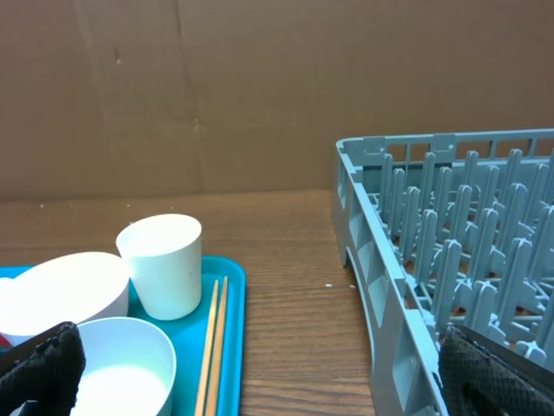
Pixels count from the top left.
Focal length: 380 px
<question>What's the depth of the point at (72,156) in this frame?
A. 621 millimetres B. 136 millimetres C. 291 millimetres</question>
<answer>A</answer>
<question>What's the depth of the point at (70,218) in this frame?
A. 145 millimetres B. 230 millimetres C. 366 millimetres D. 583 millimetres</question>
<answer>D</answer>
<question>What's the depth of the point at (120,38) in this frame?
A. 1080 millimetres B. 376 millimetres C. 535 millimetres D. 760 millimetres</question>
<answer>C</answer>
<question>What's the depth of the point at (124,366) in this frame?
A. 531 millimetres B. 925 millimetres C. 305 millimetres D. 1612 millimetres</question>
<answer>C</answer>
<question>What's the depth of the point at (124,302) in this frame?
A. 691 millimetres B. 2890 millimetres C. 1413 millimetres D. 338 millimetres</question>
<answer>D</answer>
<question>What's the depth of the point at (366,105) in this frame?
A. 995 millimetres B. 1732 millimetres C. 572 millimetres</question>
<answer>C</answer>
